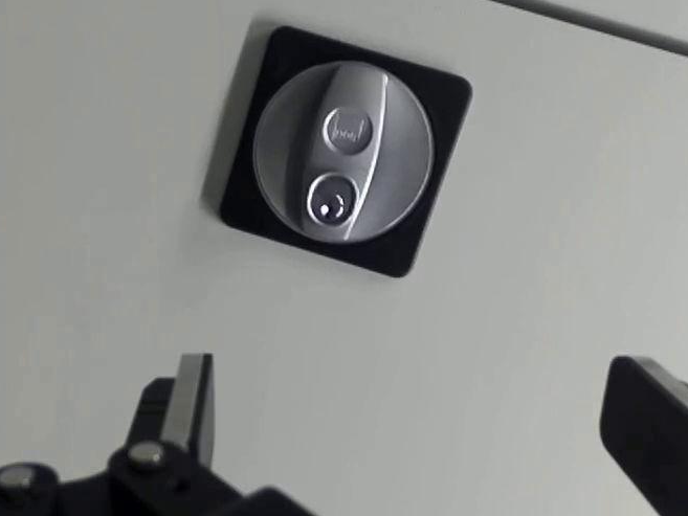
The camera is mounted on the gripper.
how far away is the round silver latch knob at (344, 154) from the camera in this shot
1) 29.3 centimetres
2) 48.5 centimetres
1)
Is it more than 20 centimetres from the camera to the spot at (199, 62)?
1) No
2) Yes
2)
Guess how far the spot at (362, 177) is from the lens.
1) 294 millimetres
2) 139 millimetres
1)
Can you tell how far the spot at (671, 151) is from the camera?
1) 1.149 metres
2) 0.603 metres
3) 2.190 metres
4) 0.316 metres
4)
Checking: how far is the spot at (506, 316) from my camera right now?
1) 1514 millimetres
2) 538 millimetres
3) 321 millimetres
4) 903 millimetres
3)
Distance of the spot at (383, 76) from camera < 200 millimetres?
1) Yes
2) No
2)
